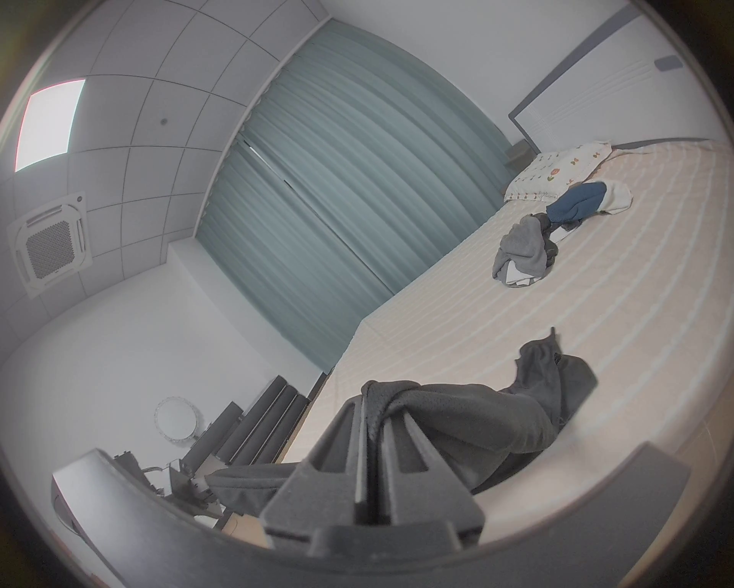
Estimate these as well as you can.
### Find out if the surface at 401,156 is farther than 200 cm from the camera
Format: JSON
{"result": false}

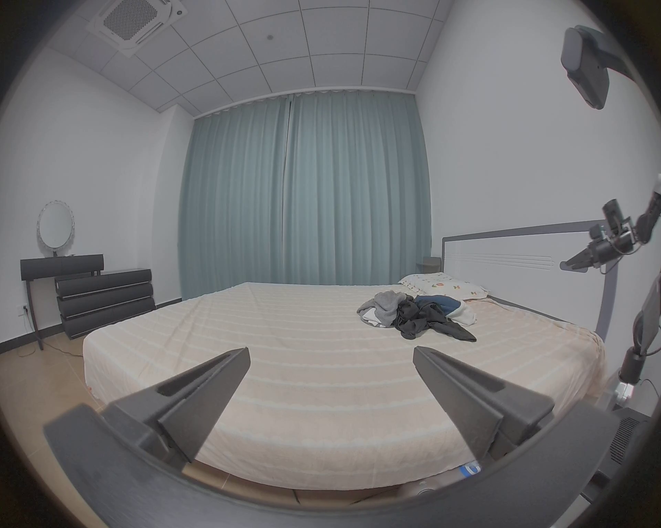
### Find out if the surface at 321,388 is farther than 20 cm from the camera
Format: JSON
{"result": true}

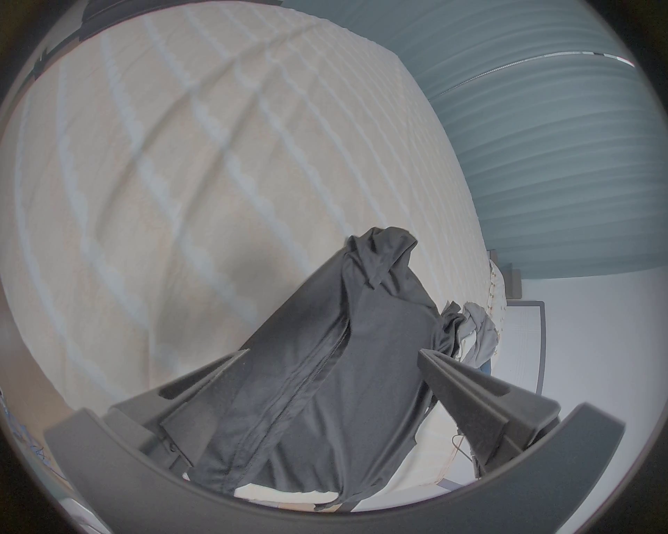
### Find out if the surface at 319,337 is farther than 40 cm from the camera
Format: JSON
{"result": false}

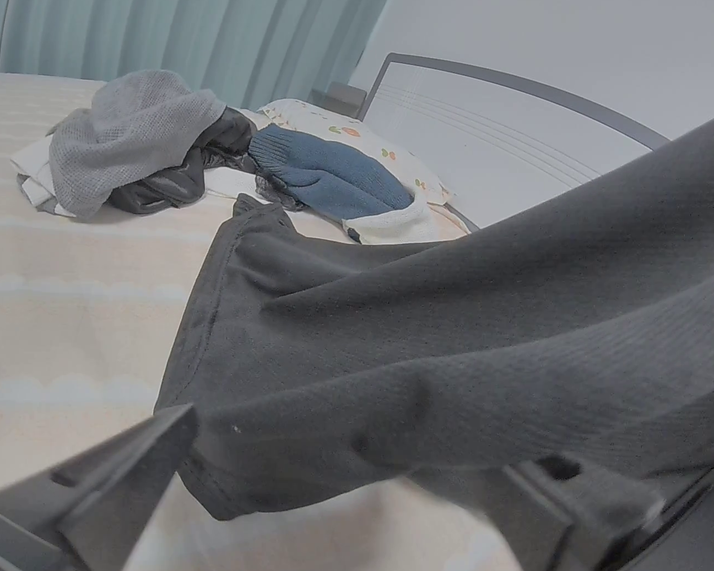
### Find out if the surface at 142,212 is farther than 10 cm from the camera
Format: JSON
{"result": true}

